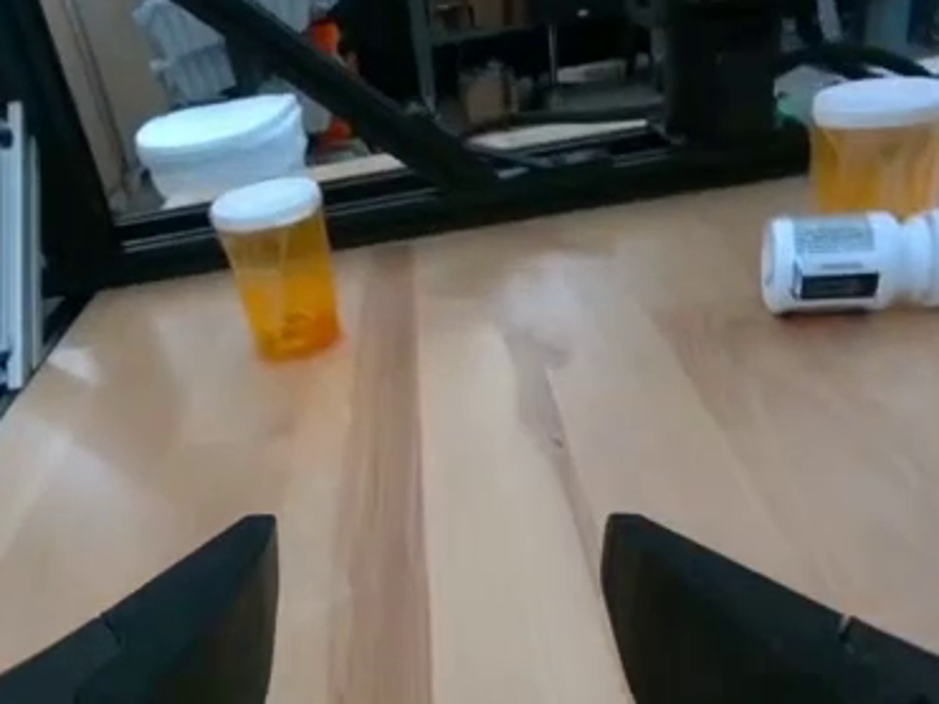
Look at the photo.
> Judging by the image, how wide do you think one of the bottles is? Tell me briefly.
Looks like 4.1cm.
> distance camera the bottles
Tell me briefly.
Estimated at 33.4cm.
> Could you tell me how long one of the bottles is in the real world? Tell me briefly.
Maybe 7.3cm.
